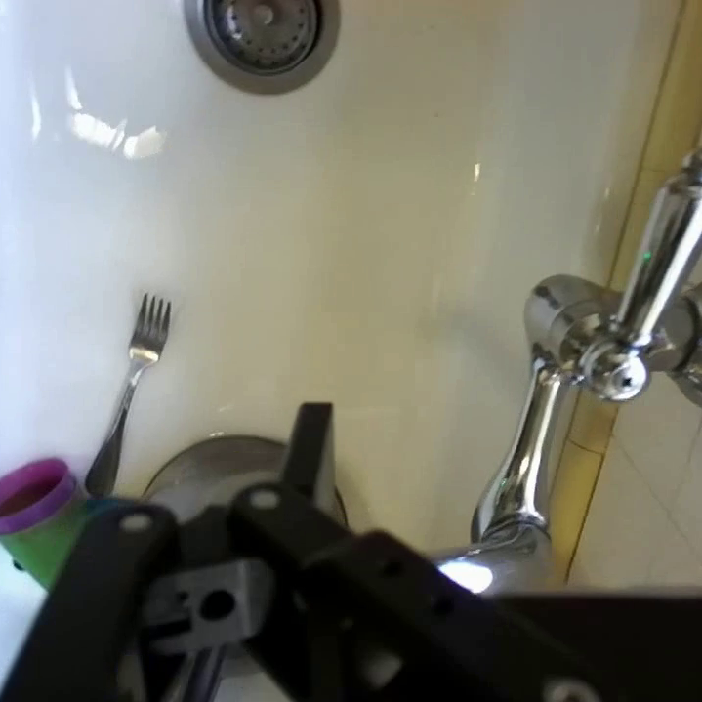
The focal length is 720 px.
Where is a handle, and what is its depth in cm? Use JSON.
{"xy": [689, 201], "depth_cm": 21.5}
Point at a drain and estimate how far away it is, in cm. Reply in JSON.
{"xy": [264, 40], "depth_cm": 56.2}
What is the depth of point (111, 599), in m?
0.09
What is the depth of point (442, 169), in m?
0.60
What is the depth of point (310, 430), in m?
0.14
